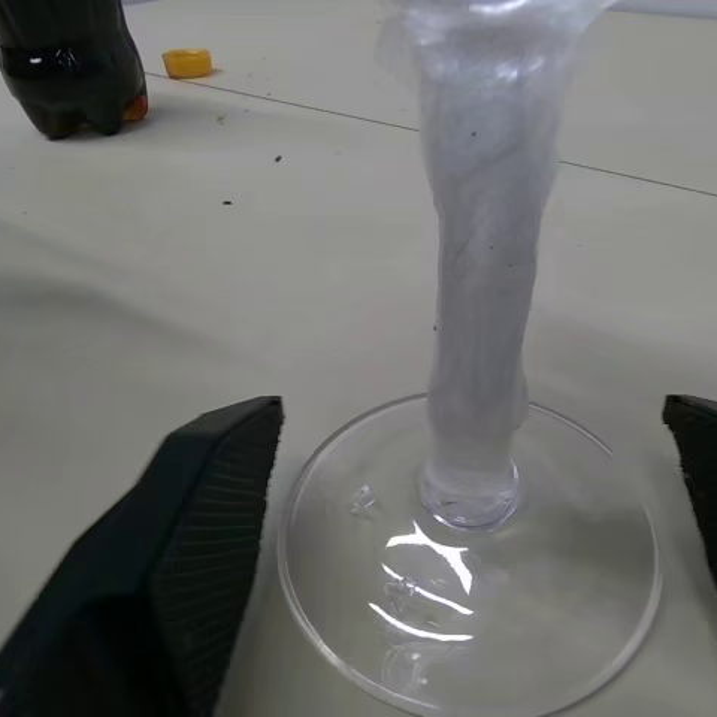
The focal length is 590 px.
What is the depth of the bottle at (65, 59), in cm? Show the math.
Physical size: about 6.3 cm
Edge pixels: (6, 80), (131, 38)
Apparent size = sqrt((131 - 6)^2 + (80 - 38)^2) = 132 px
Depth = focal length * physical size / apparent size = 590 * 6.3 / 132 = 28.2 cm
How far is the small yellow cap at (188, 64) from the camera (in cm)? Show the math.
Physical size: about 3.0 cm
Edge pixels: (165, 64), (211, 64)
Apparent size = 211 - 165 = 46 px
Depth = focal length * physical size / apparent size = 590 * 3.0 / 46 = 38.5 cm
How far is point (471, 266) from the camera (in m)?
0.068
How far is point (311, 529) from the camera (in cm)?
11.2
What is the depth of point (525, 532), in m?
0.111
